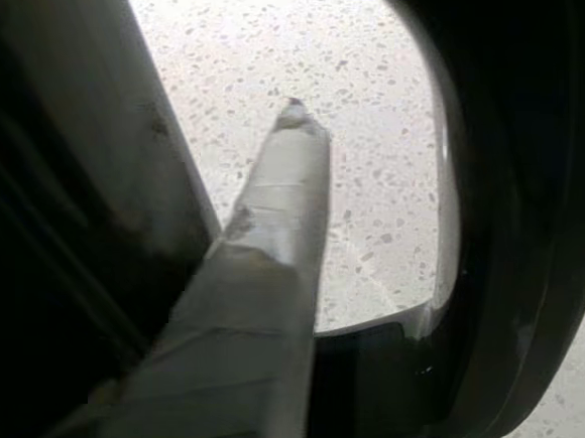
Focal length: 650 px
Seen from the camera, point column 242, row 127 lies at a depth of 283 millimeters.
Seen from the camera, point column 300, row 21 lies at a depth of 314 millimeters.
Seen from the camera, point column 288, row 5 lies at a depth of 321 millimeters.
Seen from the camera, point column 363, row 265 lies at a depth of 239 millimeters.
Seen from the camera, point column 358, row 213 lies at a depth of 251 millimeters.
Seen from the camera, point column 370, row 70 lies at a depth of 292 millimeters.
